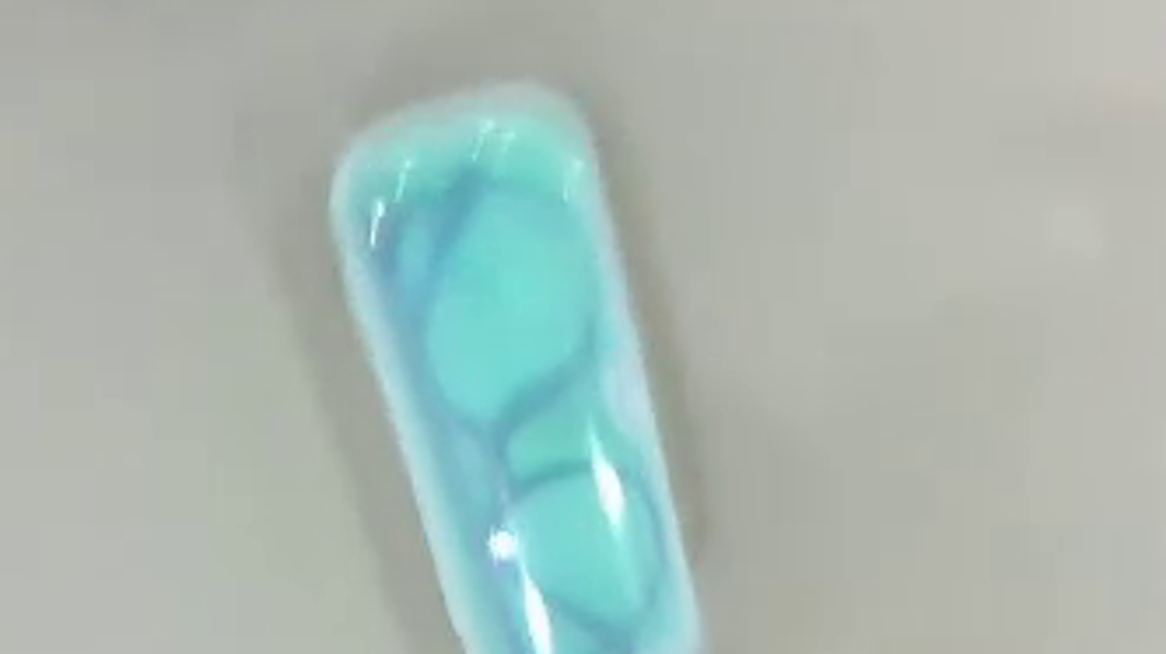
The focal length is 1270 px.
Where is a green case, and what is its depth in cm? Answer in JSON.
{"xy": [519, 452], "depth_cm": 30.4}
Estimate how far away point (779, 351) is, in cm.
32.1
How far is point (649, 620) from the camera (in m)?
0.317
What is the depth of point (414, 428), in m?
0.305
